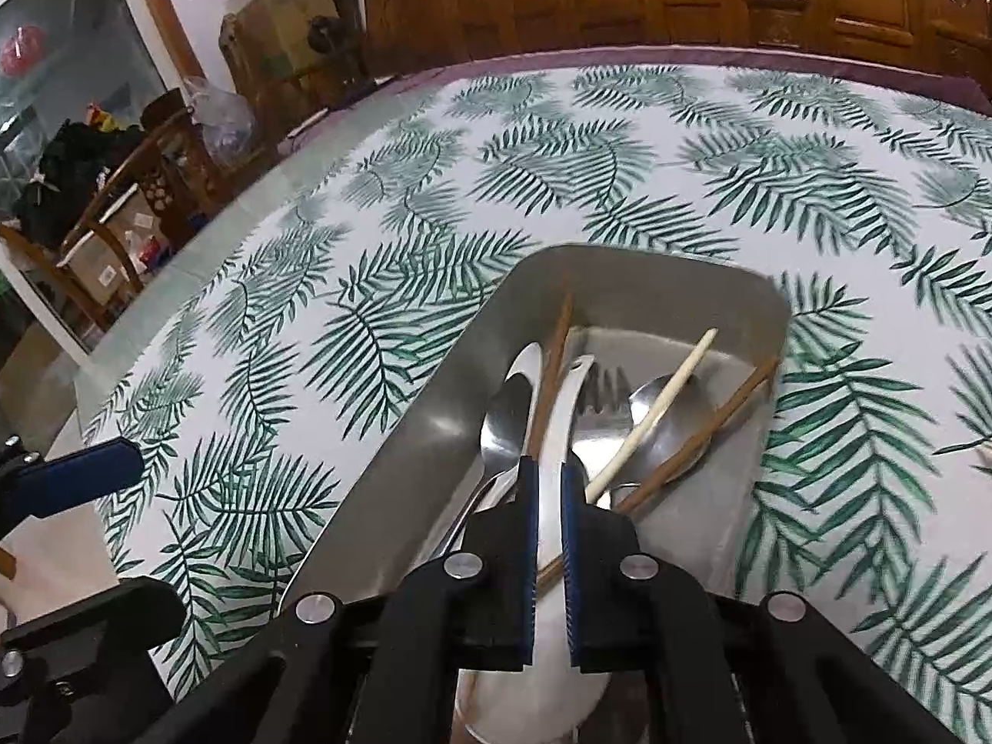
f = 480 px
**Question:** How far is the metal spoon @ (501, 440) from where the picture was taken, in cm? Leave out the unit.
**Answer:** 19.8

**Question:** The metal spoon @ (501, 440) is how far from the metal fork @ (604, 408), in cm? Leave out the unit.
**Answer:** 4.5

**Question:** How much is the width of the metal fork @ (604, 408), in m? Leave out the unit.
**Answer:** 0.023

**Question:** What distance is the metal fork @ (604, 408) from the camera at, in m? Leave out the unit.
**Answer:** 0.200

